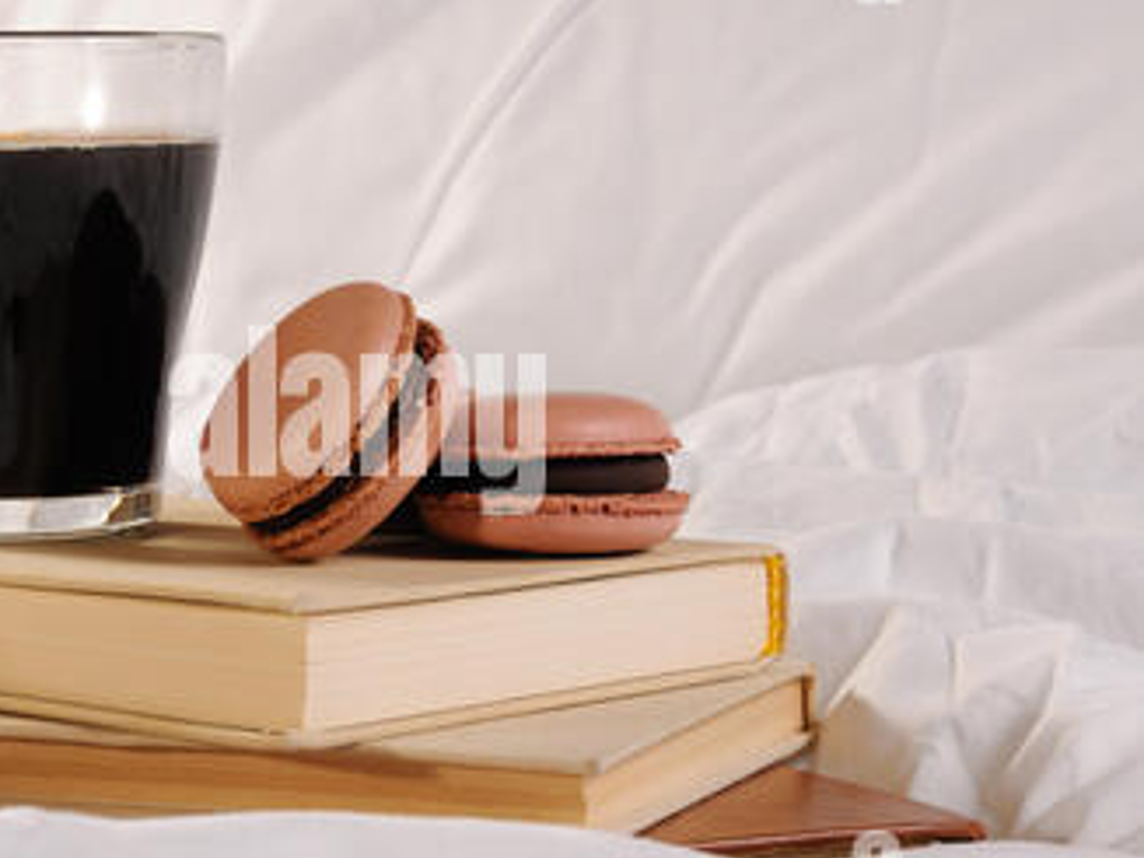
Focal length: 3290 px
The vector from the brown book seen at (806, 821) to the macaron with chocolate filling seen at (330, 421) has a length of 4.3 in.
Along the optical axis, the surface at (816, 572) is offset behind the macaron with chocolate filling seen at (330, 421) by 5.9 in.
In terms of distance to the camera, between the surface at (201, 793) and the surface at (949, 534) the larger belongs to the surface at (949, 534).
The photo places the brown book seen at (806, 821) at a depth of 22.7 in.
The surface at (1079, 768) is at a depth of 23.4 in.
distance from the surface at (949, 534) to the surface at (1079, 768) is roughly 5.6 in
